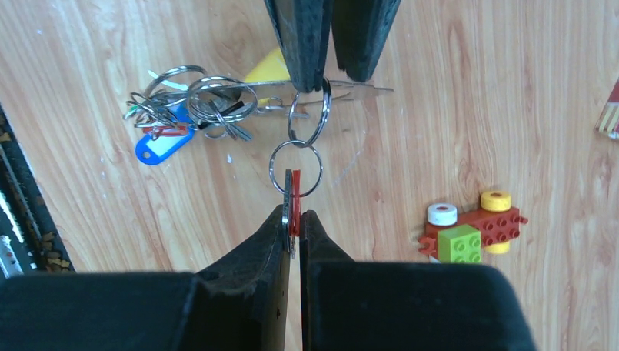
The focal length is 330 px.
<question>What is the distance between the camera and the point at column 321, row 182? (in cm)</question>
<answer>Roughly 29.5 centimetres from the viewpoint.</answer>
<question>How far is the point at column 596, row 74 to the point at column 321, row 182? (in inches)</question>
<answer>Around 12.7 inches, point to point.</answer>
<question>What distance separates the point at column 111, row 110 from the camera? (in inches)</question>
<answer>Its depth is about 9.4 inches.</answer>
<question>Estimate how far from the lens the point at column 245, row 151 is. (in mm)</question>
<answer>Somewhere near 271 millimetres.</answer>
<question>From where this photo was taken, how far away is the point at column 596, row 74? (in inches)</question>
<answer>Maybe 13.8 inches.</answer>
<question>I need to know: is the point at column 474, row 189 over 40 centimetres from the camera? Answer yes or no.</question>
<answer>no</answer>
